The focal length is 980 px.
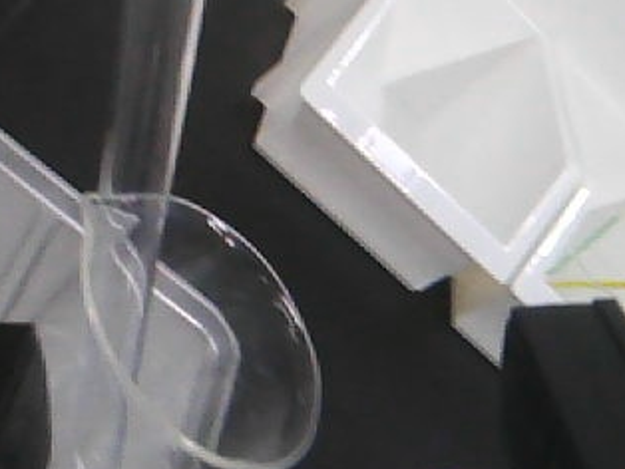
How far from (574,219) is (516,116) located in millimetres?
85

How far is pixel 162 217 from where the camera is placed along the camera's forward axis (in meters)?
0.25

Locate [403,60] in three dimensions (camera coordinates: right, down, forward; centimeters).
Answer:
(6.6, -12.7, 70.7)

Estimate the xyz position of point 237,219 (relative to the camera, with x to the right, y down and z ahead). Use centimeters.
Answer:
(-3.8, -0.7, 49.1)

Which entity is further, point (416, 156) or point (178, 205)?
point (416, 156)

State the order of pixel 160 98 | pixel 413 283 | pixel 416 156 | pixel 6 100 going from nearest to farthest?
pixel 160 98 → pixel 6 100 → pixel 413 283 → pixel 416 156

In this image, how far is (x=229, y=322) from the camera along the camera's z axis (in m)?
0.28

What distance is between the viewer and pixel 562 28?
0.70 m

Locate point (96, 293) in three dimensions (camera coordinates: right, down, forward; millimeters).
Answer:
(-54, 15, 245)

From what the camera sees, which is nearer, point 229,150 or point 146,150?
point 146,150

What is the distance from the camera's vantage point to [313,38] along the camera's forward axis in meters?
0.56

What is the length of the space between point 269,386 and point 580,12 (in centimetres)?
50.2

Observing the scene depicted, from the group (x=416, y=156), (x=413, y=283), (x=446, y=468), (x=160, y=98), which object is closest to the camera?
(x=160, y=98)

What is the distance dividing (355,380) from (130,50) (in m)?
0.30

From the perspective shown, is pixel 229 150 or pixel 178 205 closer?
pixel 178 205

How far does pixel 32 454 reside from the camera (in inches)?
4.29

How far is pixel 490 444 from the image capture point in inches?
21.76

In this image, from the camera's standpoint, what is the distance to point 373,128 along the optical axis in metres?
0.50

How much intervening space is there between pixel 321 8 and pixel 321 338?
0.22 meters

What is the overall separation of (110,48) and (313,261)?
15.4 cm

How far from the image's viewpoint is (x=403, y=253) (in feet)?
1.82

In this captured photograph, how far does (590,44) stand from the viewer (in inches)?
27.64

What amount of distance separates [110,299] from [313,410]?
61mm
